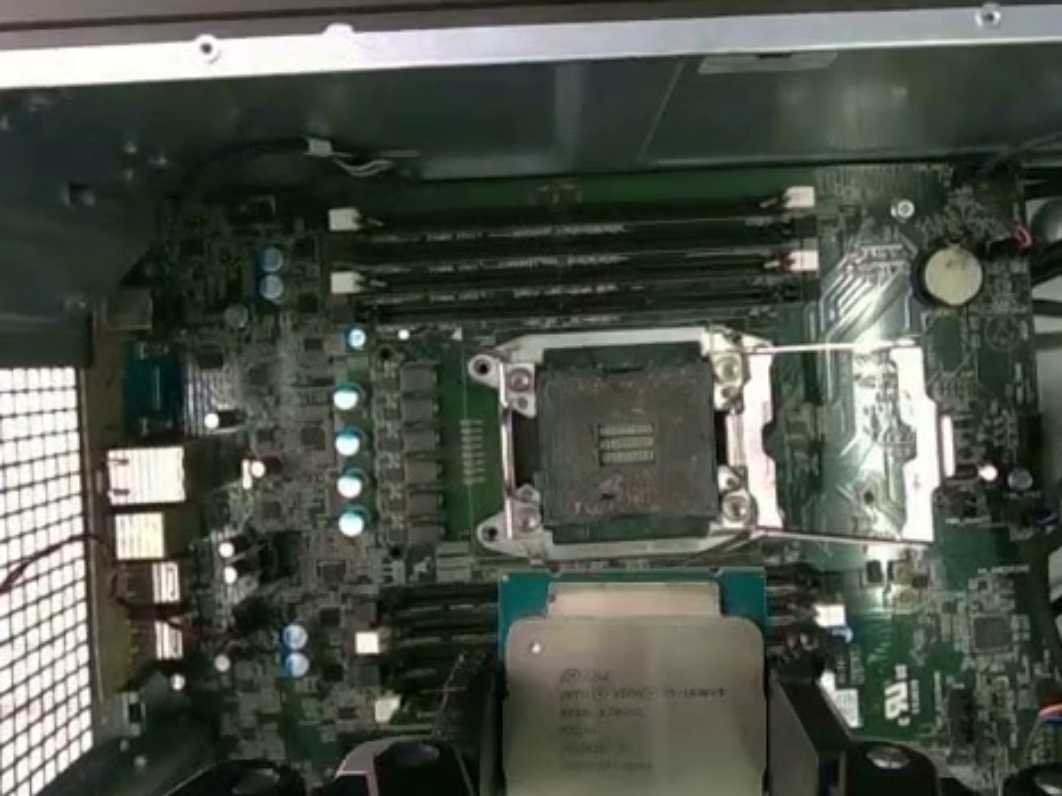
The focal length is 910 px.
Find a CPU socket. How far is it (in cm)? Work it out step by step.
Position in the image: (635, 453)
Edge pixels: (502, 449), (763, 437)
Span in the image = √((763 − 502)² + (449 − 437)²) = 261 px
True span ≈ 8.7 cm
Depth = focal length × true span ÷ span in the image = 910 × 8.7 ÷ 261 = 30.3 cm
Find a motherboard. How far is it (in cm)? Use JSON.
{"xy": [453, 385], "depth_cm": 30.5}
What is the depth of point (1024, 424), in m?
0.307
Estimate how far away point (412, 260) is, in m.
0.304
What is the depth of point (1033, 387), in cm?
31.1
